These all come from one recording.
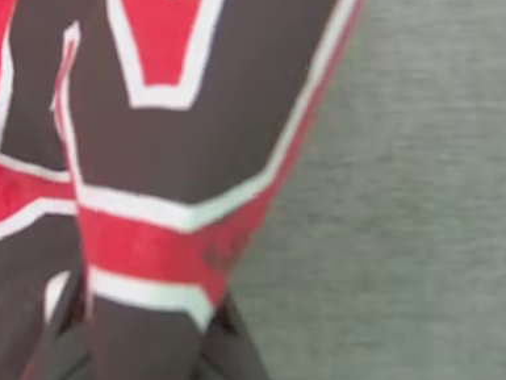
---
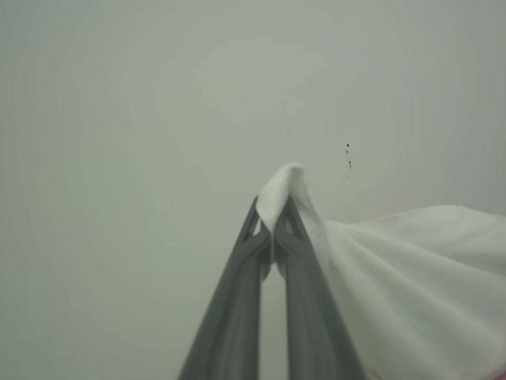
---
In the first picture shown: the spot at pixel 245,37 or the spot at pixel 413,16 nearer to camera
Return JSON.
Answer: {"estimate": "spot at pixel 245,37"}
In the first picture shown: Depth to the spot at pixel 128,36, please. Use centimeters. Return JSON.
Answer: {"estimate_cm": 7.8}
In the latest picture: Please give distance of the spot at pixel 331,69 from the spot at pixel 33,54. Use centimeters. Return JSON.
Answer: {"estimate_cm": 44.3}
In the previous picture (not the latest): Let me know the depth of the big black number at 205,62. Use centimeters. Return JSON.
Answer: {"estimate_cm": 7.0}
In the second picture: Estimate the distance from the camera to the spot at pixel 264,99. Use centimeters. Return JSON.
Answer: {"estimate_cm": 38.6}
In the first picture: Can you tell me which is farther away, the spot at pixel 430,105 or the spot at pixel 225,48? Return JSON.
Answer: {"estimate": "spot at pixel 430,105"}
